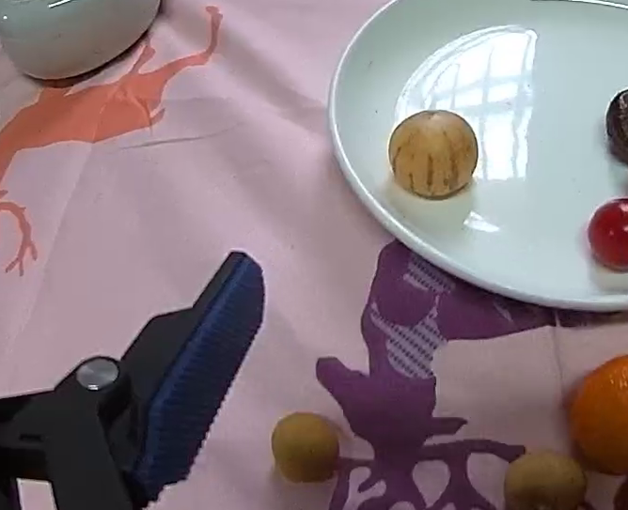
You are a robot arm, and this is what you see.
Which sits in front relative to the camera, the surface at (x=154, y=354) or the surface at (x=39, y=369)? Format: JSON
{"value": "surface at (x=154, y=354)"}

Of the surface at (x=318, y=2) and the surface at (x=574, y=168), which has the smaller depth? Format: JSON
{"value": "surface at (x=574, y=168)"}

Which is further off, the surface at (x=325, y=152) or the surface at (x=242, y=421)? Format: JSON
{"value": "surface at (x=325, y=152)"}

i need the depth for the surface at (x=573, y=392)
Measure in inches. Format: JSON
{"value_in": 8.4}

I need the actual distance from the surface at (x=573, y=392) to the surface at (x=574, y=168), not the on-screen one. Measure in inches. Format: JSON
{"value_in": 4.6}

